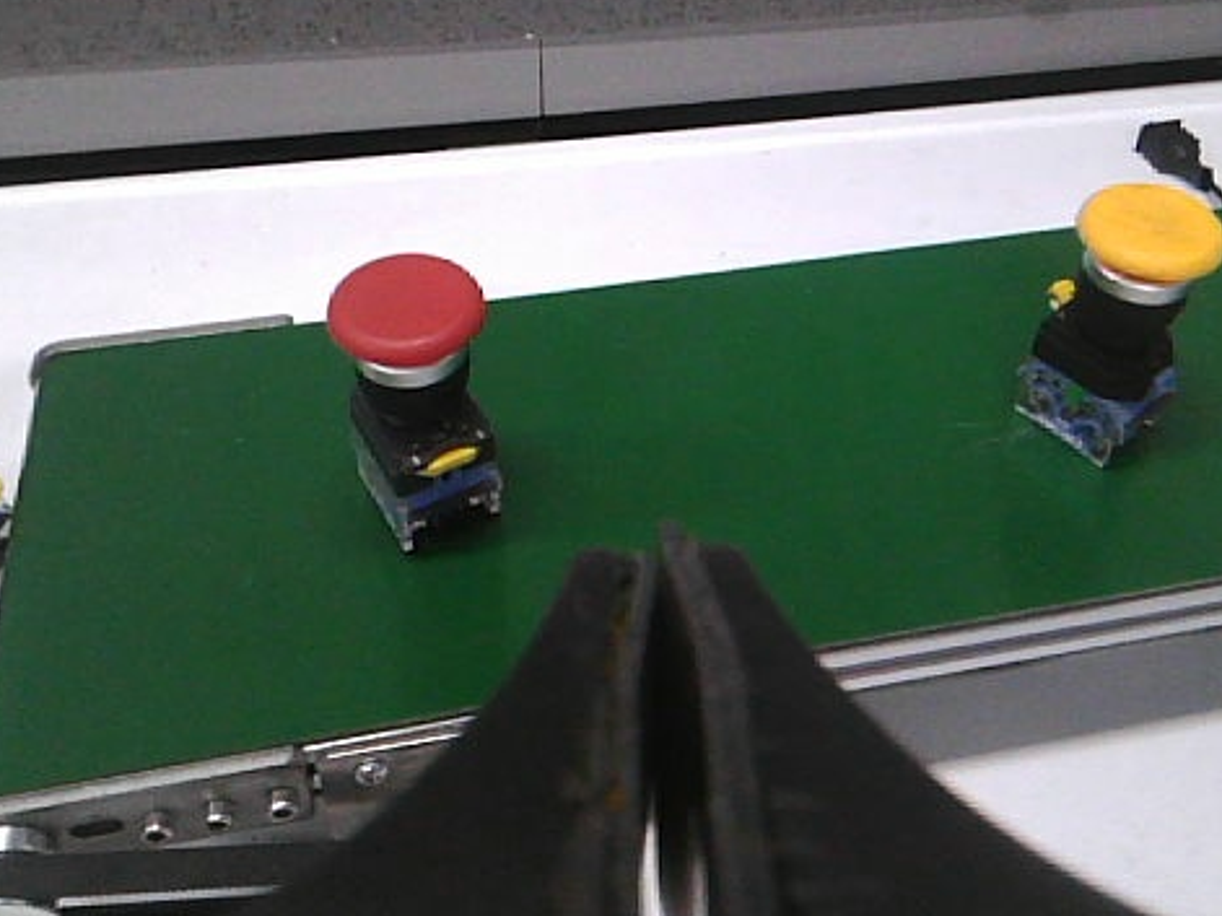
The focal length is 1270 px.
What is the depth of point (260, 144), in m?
0.582
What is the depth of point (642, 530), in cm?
35.5
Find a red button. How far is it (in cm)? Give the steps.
Location: (406, 307)
Edge pixels: (328, 311), (483, 311)
Size in the image = 483 − 328 = 155 px
Physical size ≈ 3.7 cm
Distance = focal length × physical size ÷ size in the image = 1270 × 3.7 ÷ 155 = 30.3 cm
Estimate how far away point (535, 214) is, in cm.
56.2
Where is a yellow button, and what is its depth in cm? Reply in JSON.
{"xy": [1155, 234], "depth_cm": 33.6}
